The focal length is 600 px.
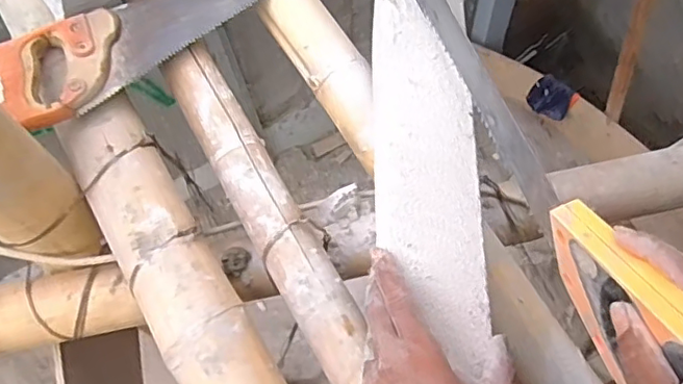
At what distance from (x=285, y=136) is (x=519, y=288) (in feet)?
6.207

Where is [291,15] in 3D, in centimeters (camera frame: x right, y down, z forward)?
(-6.3, -22.5, 75.3)

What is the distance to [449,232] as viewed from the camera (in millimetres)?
453

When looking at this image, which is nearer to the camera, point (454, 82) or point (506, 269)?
point (454, 82)

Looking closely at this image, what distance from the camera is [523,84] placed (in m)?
2.505

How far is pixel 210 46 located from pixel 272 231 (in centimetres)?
125.0

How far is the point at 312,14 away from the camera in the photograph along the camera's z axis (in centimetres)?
75.6

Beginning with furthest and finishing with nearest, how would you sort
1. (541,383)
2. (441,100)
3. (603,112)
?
1. (603,112)
2. (541,383)
3. (441,100)

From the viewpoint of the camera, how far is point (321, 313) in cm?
63.6

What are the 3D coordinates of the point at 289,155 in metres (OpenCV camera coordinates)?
(-0.204, -0.154, 2.483)

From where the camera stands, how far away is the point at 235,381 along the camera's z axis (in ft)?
1.984

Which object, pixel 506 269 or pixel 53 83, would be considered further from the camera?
pixel 53 83

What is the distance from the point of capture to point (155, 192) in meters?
0.674

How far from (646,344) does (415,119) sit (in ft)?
0.810

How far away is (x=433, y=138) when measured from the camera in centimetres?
47.3

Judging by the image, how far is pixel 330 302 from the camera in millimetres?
640

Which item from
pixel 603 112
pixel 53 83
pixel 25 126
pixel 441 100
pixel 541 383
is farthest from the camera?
pixel 603 112

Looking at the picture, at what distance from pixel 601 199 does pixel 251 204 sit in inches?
16.82

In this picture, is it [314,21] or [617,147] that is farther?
[617,147]

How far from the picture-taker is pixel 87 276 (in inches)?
29.06

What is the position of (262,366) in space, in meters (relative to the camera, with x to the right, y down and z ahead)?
(-0.075, 0.171, 0.622)

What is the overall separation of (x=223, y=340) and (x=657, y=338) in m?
0.427
